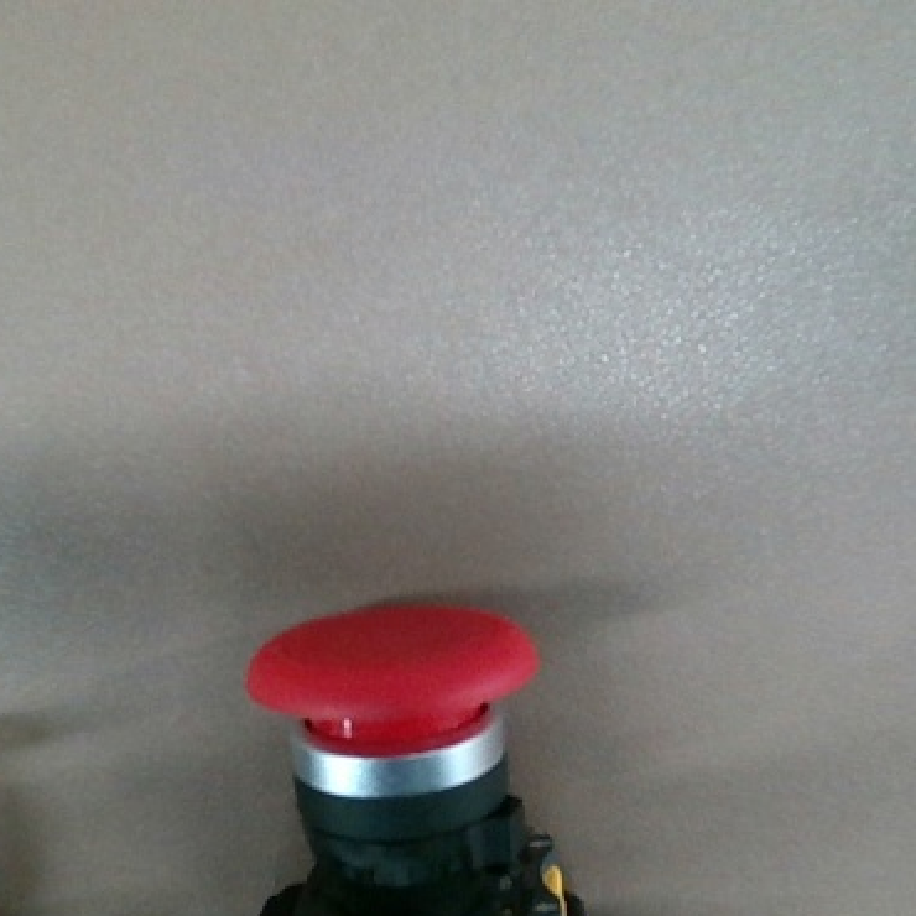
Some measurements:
estimated depth of the red button: 12.4 centimetres.
approx. length of the red button: 3.8 centimetres.
